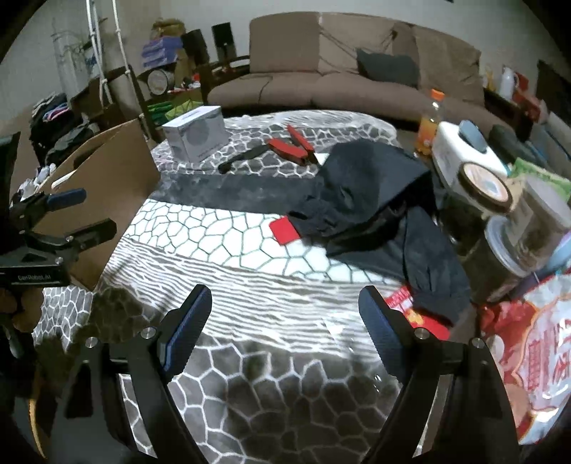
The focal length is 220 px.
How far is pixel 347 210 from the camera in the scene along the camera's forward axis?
25.3 cm

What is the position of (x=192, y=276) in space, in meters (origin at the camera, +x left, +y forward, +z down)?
(0.115, 0.256, 0.059)

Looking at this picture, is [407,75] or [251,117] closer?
[251,117]

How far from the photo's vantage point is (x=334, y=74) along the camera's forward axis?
1065mm

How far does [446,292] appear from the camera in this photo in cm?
18.4

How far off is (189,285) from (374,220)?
0.748 feet

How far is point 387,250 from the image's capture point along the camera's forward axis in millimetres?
244

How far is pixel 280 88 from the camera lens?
95.7 centimetres

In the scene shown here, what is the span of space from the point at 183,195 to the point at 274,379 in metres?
0.333

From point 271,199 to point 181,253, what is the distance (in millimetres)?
157

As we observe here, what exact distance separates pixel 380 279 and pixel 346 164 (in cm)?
16.3

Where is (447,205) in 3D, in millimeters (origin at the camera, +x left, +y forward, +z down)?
(-241, 258, -37)

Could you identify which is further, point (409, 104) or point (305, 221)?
point (409, 104)

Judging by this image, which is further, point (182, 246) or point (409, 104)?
point (409, 104)

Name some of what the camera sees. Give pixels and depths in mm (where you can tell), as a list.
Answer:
- red-and-white printed snack bag (528, 357)
- orange-capped drink bottle (428, 125): 371 mm
- white rectangular tub (459, 150): 262 mm

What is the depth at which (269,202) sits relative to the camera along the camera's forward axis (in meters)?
0.336

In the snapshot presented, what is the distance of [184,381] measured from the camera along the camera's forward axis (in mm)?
169

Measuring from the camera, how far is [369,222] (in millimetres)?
221
